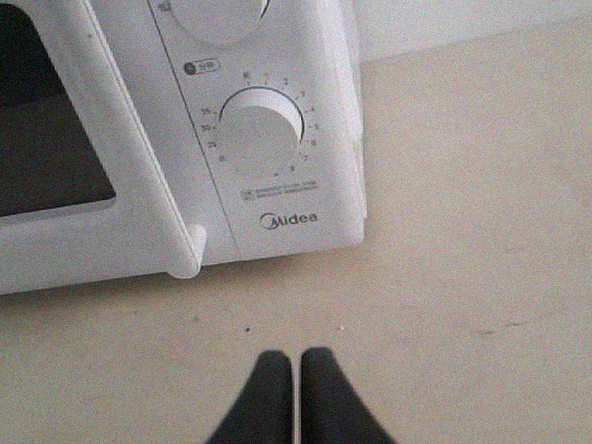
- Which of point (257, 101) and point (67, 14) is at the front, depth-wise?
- point (67, 14)
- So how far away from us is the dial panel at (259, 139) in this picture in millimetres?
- around 334 mm
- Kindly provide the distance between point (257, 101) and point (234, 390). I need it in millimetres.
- around 159 mm
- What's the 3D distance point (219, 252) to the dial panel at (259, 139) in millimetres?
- around 102 mm
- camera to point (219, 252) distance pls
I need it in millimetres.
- around 407 mm
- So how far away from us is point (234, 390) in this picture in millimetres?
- around 348 mm
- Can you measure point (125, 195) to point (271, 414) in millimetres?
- around 298 mm
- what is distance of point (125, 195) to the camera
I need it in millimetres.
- around 368 mm
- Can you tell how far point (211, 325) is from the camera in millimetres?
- around 394 mm
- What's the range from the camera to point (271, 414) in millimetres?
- around 89 mm
